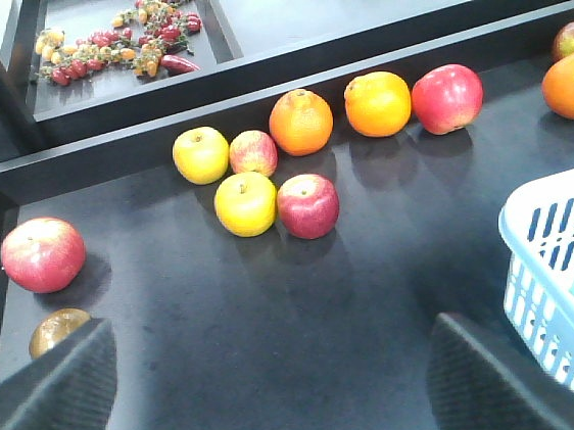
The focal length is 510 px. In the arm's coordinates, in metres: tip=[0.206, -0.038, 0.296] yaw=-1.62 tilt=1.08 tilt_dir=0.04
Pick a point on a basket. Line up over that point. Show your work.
Basket: at (555, 219)
Going straight down, the gripper lands: below the image
Gap right in the image ≈ 0.222 m
Gap up in the image ≈ 0.245 m
Image right, in the arm's axes = (cos(yaw), sin(yaw)) = (cos(-1.62), sin(-1.62)) = (-0.049, -0.999)
Image up, in the arm's axes = (-sin(yaw), cos(yaw)) = (0.999, -0.049)
Move = gap right × image right + gap up × image up = 0.222 × (-0.049, -0.999) + 0.245 × (0.999, -0.049) = (0.234, -0.234) m
Target = tip + move = (0.206, -0.038) + (0.234, -0.234) = (0.440, -0.272) m
Distance to move = √(0.234² + (-0.234)²) = 0.331 m
Lined up before moving (within 0.02 m)? 0.331 ≥ 0.02, so no
